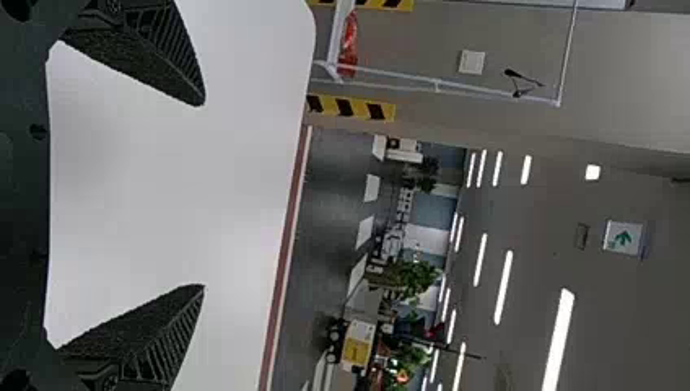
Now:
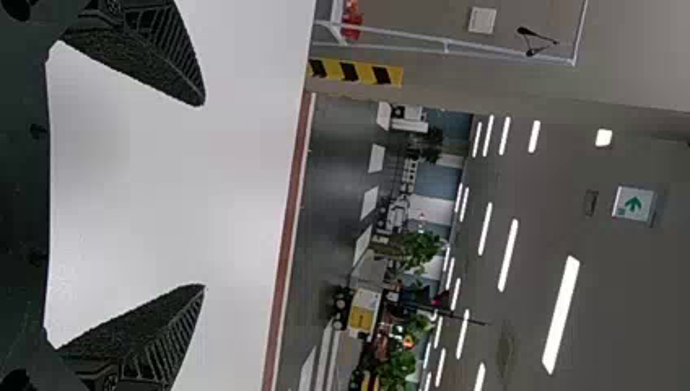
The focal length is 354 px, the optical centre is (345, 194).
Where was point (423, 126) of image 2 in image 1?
[418, 156]
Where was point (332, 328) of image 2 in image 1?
[325, 361]
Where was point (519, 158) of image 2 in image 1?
[512, 190]
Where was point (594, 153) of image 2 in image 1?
[584, 187]
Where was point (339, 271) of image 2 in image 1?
[333, 302]
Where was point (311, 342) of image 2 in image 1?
[304, 375]
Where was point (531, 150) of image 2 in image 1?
[523, 182]
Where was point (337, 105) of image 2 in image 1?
[333, 137]
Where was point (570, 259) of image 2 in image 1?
[564, 292]
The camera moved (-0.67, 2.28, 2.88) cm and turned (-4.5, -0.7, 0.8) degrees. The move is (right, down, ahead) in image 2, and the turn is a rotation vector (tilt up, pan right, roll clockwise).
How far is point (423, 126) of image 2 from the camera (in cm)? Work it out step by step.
Match in image 1: (418, 156)
Lens distortion: small
With the camera's turn undone = (418, 156) rotated by (4.5, 0.7, -0.8) degrees = (423, 126)
Parallax in x = 423 - 423 = 0 px, too small to triangulate
Depth ~ 881.1 cm
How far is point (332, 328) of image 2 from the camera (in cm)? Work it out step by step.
Match in image 1: (325, 361)
Lens distortion: small
With the camera's turn undone = (325, 361) rotated by (4.5, 0.7, -0.8) degrees = (332, 328)
Parallax in x = 332 - 332 = 0 px, too small to triangulate
Depth ~ 576.3 cm
